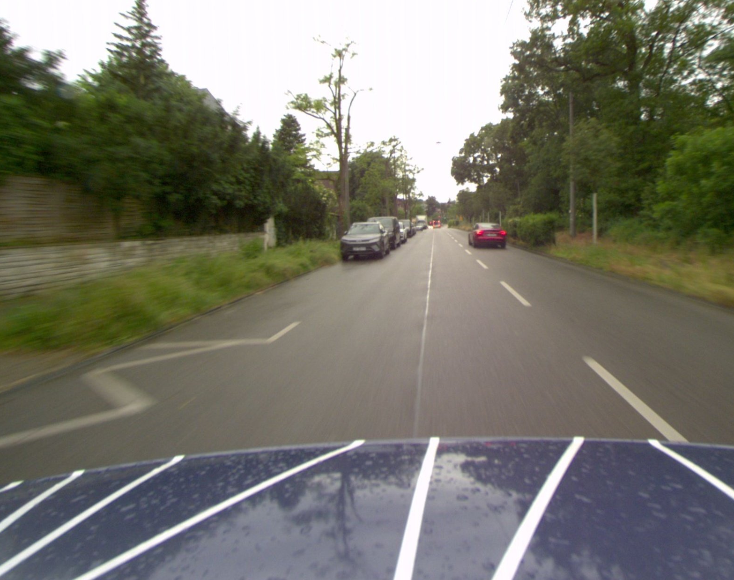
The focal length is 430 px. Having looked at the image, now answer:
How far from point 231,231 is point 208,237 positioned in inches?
104

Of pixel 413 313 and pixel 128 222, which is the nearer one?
pixel 413 313

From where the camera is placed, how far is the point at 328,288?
11.6 metres

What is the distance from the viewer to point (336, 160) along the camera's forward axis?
27935 millimetres

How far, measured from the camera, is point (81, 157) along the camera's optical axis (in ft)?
35.7

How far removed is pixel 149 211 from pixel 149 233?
0.74m

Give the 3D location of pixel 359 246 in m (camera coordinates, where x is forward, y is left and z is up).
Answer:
(18.09, 0.33, 1.81)

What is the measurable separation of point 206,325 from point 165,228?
25.2ft

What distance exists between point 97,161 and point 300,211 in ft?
53.8

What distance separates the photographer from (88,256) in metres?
11.6

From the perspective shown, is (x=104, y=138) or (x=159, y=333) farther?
(x=104, y=138)

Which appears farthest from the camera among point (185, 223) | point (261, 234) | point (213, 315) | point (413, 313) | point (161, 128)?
point (261, 234)

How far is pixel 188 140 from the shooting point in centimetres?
1261

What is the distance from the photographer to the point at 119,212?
11.8m

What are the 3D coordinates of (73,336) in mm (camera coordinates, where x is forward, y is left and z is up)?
(6588, 3884, -564)

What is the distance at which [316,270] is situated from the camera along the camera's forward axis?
15798 mm

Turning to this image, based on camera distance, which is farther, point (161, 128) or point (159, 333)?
point (161, 128)

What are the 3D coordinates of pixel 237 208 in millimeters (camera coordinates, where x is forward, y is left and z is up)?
(19196, 5556, 3533)

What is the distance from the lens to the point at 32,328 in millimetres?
6638

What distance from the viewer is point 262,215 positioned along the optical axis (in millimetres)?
21073

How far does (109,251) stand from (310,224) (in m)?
17.7

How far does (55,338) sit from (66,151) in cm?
590

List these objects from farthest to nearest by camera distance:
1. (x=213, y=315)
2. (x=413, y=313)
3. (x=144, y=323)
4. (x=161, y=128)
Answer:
(x=161, y=128) > (x=213, y=315) > (x=413, y=313) > (x=144, y=323)
